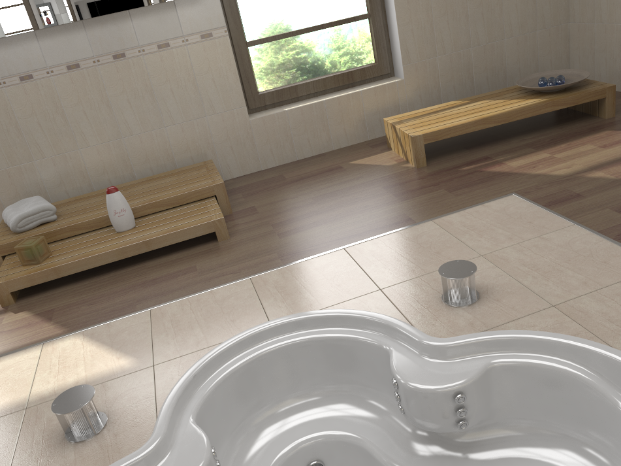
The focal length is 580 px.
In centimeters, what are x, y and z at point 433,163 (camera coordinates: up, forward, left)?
(47, 385, -82)

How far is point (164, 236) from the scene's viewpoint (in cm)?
327

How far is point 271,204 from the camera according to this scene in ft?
12.3

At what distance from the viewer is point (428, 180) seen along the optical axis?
3.59 m

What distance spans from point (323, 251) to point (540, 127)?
2.07 metres

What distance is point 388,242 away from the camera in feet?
9.57

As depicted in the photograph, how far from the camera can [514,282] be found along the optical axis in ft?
7.75

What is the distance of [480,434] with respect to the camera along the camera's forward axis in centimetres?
212

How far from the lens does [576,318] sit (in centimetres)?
207

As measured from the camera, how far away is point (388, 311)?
2355 millimetres

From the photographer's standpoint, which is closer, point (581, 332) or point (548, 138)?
point (581, 332)

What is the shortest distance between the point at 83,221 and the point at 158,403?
1757 millimetres

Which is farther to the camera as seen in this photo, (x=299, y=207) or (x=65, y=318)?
(x=299, y=207)

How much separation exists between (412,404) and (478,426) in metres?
0.29

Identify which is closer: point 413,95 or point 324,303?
point 324,303

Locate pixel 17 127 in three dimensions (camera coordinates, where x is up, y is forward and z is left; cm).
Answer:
(70, 391, 196)

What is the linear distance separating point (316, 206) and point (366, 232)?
57 cm

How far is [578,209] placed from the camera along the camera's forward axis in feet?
9.27

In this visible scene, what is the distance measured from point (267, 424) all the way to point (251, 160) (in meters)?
2.44

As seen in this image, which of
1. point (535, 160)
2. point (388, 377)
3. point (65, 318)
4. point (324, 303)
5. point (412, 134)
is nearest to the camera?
point (388, 377)

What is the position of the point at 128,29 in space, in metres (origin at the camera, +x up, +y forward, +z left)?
(1.35, 3.89, 1.21)

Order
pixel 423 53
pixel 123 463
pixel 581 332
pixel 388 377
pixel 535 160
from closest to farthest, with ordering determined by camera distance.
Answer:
pixel 123 463 < pixel 581 332 < pixel 388 377 < pixel 535 160 < pixel 423 53

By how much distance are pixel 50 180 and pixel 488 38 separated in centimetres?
350
